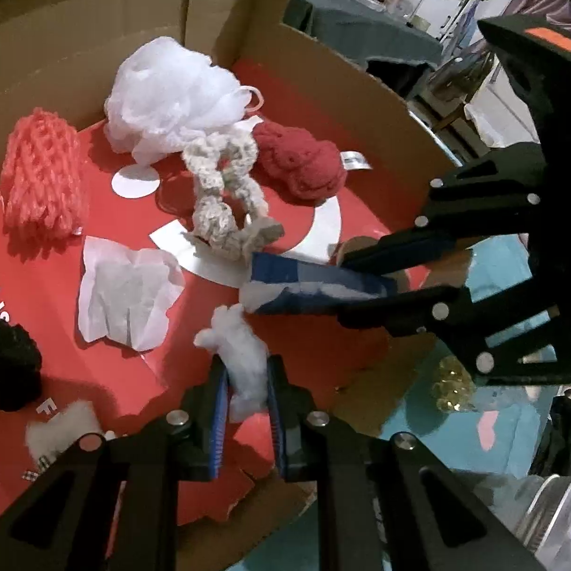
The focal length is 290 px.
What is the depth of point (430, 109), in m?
1.723
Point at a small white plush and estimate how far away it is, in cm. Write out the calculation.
Pixel: (231, 337)
Edge pixels: (214, 311), (261, 410)
Size in pixels = sqrt((261 - 214)^2 + (410 - 311)^2) = 110 px
Actual size: about 4.5 cm
Depth = focal length * actual size / size in pixels = 290 * 4.5 / 110 = 11.9 cm
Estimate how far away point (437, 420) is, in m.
0.157
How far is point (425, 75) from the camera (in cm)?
99.8
